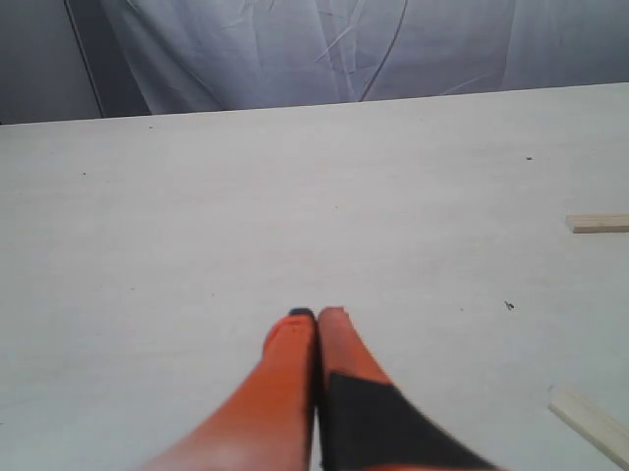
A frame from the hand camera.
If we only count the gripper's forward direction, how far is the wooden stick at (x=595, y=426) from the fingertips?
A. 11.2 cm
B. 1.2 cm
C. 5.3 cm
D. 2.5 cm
A. 11.2 cm
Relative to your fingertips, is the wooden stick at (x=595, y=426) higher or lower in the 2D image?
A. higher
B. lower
B. lower
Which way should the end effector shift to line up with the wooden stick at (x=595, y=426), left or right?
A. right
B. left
A. right
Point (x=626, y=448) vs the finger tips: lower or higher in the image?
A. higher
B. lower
B. lower
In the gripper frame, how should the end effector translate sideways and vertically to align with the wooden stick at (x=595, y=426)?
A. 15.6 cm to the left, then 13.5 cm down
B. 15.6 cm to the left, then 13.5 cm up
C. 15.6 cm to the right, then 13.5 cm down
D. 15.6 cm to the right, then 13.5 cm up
C. 15.6 cm to the right, then 13.5 cm down
